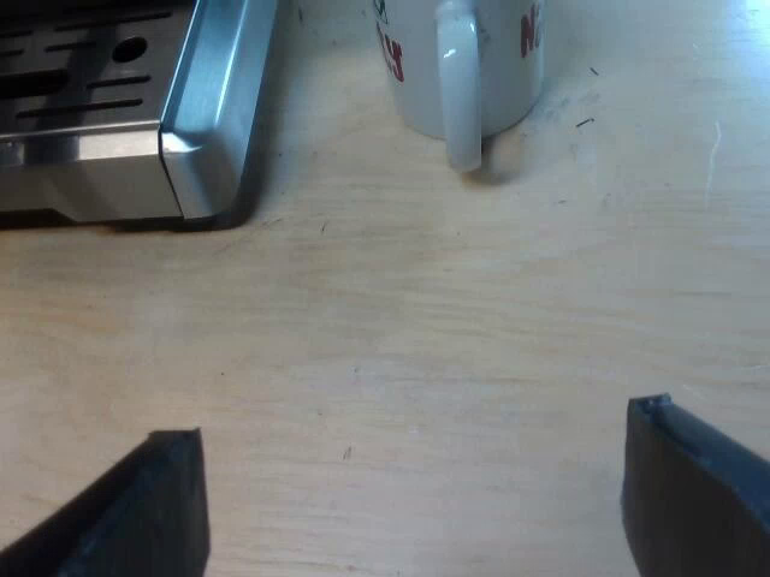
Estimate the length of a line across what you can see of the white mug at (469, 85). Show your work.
True span ≈ 7.4 cm
Edges: (392, 85), (540, 85)
Span in pixels = 540 - 392 = 148 px
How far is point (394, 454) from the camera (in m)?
0.29
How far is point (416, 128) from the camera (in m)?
0.38
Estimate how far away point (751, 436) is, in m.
0.28
